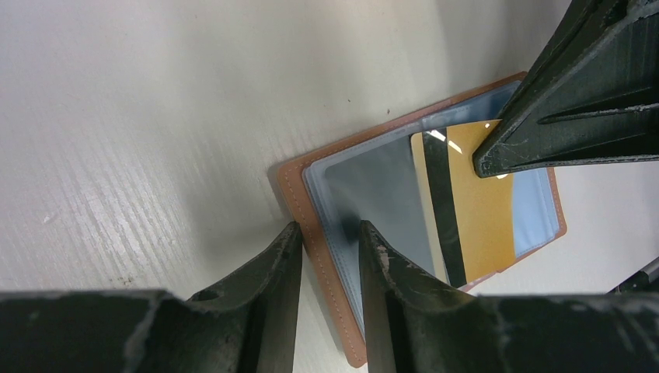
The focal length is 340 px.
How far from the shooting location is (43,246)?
0.12 meters

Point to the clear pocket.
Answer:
(330,240)

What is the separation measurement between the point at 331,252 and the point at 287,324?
2.33 inches

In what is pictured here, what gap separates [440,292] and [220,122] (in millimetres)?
107

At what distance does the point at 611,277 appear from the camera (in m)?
0.24

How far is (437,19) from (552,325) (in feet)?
0.57

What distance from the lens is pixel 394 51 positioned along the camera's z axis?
0.532 feet

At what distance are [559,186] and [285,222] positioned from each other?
0.582 ft

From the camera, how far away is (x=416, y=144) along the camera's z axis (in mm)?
161

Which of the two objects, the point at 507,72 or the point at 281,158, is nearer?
the point at 281,158

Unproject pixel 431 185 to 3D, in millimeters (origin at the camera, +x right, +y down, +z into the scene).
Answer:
(48, -1, 166)

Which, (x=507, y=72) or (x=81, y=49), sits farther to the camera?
(x=507, y=72)

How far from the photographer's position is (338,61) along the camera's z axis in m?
0.15

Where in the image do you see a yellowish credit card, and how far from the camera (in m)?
(475, 210), 0.175 m

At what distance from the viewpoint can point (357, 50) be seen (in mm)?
155

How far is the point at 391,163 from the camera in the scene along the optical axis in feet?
0.52

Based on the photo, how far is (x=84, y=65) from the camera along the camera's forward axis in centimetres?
11.9

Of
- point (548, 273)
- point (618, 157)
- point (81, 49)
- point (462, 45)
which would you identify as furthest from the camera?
point (548, 273)

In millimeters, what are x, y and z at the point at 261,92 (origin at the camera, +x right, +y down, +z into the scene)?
(-31, -40, 142)
